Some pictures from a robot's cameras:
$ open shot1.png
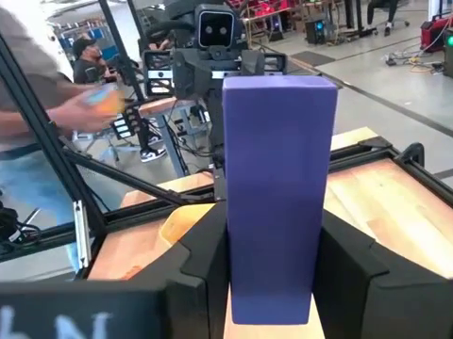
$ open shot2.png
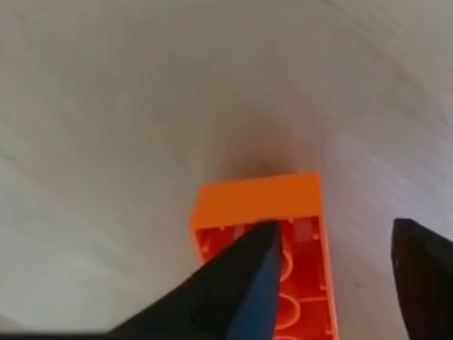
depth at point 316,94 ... 10.5 cm
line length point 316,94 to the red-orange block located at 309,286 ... 4.6 cm
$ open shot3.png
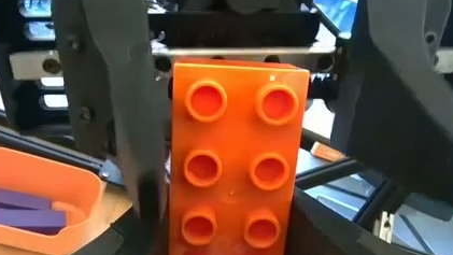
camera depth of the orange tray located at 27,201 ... 40.9 cm
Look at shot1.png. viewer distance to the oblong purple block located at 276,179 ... 7.4 cm
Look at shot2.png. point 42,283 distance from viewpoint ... 14.2 cm
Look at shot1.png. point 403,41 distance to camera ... 467.1 cm
